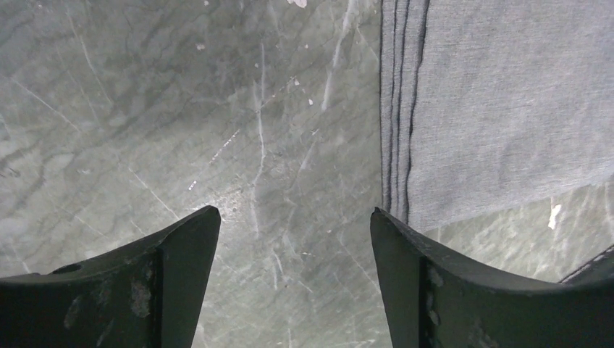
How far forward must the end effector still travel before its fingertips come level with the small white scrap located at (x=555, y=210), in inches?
4.3 in.
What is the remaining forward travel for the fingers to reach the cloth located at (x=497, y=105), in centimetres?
12.8 cm.
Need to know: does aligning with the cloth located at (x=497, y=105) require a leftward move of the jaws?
No.
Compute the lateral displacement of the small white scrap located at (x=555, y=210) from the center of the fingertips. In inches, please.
11.2 in to the right.
